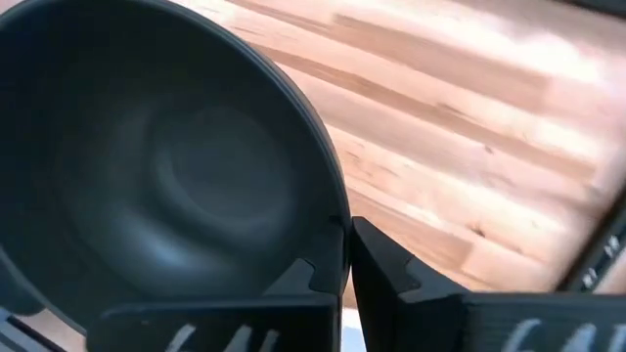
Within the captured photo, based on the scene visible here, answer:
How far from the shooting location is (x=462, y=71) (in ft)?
1.056

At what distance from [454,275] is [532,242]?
0.087 m

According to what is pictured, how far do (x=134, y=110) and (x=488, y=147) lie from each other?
319mm

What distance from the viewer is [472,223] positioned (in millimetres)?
342

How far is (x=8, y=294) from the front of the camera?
18.35 inches

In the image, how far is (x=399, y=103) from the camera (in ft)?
1.124

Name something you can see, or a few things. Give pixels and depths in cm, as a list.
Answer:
- bowl (167, 166): 15.0 cm

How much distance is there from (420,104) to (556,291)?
245mm

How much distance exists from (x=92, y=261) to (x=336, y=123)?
0.891ft

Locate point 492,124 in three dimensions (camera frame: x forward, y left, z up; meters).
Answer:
(0.322, -0.179, 0.053)

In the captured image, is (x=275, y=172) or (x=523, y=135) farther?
(x=523, y=135)

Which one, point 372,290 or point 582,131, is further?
point 582,131

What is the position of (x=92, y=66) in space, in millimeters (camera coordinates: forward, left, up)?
(122, 88, 42)

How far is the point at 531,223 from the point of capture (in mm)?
327

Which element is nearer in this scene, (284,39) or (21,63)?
(21,63)

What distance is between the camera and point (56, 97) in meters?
0.125

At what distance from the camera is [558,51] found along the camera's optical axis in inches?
11.71

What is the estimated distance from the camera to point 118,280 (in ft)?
0.483
